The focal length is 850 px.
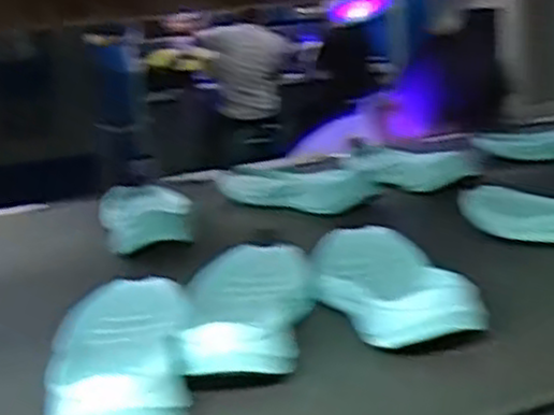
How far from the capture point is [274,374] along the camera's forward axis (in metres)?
0.51

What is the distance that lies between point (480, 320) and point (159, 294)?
21.9 centimetres

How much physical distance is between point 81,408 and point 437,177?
55.0 centimetres

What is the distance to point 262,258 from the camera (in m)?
0.65

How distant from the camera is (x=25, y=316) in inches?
39.19

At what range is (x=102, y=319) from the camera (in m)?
0.55

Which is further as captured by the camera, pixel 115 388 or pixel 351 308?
pixel 351 308

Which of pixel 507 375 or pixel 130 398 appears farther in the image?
pixel 507 375

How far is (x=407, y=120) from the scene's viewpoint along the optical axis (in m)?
1.42

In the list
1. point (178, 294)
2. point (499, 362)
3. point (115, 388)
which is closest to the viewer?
point (115, 388)

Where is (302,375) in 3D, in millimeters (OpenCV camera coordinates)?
(15, 102, 512)

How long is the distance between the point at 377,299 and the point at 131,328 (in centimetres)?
16.1

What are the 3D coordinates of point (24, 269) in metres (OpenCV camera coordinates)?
(-0.294, 0.072, 0.972)

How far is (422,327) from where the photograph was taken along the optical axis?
0.53m

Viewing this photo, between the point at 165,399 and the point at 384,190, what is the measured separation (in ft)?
1.62

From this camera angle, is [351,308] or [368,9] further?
[368,9]

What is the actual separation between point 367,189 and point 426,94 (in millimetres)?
556

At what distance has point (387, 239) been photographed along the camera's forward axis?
2.189ft

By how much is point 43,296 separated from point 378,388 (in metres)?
0.63

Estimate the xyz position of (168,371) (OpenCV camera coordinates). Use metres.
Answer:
(-0.063, 0.095, 0.485)

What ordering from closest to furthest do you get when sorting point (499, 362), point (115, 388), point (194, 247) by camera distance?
point (115, 388)
point (499, 362)
point (194, 247)

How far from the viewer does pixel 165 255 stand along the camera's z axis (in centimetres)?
82.6

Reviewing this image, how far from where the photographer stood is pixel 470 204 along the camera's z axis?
2.535 feet
